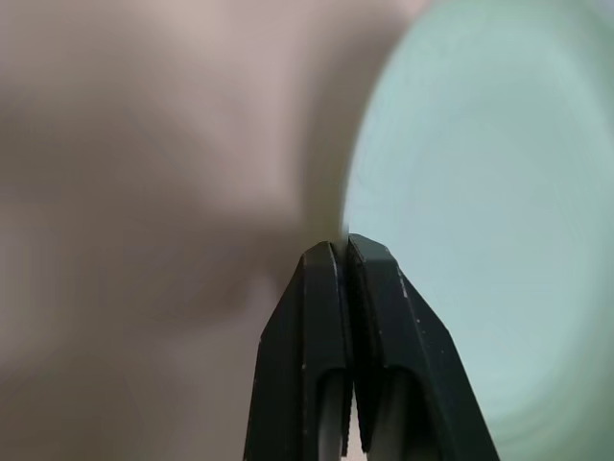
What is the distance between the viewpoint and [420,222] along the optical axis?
122 mm

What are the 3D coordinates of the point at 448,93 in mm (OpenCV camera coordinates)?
(50, -46, 128)

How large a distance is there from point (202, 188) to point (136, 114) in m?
0.024

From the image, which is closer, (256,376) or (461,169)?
(256,376)

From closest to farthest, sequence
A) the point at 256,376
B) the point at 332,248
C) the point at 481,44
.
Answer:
1. the point at 256,376
2. the point at 332,248
3. the point at 481,44

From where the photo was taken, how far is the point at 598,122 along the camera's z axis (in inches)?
6.51

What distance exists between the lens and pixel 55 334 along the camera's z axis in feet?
0.243

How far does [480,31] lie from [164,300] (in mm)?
132

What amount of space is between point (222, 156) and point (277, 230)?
2.6 cm

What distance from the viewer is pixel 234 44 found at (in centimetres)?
10.5

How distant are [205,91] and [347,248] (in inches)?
2.24

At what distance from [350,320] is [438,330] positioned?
0.018 m

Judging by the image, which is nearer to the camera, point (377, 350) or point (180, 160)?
point (377, 350)

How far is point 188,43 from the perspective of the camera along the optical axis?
0.099 meters

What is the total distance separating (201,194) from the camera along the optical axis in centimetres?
9.8

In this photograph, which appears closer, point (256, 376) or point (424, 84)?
point (256, 376)

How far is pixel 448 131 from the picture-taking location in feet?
0.426

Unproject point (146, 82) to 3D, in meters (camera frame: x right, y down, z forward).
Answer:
(-0.039, -0.037, 0.095)

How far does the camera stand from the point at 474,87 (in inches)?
5.29

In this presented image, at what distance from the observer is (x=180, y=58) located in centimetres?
9.9

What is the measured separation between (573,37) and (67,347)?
0.199 meters

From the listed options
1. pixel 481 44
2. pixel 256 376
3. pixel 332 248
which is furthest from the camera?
pixel 481 44

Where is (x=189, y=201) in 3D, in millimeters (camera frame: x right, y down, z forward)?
(-29, -7, 96)
